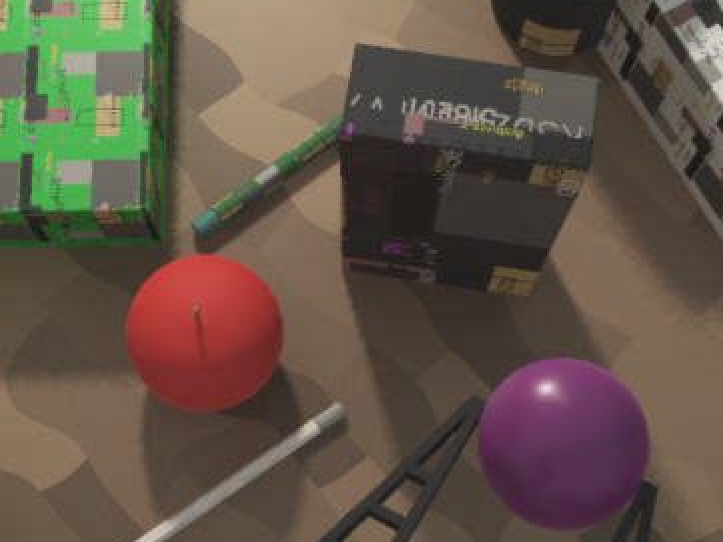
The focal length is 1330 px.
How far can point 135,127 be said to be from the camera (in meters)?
0.608

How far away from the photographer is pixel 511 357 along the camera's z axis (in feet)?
2.083

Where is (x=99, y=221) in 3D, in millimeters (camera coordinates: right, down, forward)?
(-121, -23, 611)

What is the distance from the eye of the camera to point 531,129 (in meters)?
0.479

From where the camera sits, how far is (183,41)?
0.680 metres

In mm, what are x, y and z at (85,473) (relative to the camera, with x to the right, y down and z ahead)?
(-128, 94, 617)

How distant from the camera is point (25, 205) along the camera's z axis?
0.597m

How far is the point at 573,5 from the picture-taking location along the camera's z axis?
622 mm

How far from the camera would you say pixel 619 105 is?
672 millimetres

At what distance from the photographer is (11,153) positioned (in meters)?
0.604

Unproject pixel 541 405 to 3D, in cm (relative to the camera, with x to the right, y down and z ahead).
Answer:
(4.3, 3.2, 31.4)

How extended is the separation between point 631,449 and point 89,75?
1.246 ft

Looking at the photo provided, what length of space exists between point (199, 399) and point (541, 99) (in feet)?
0.677

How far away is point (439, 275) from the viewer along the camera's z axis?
628 mm
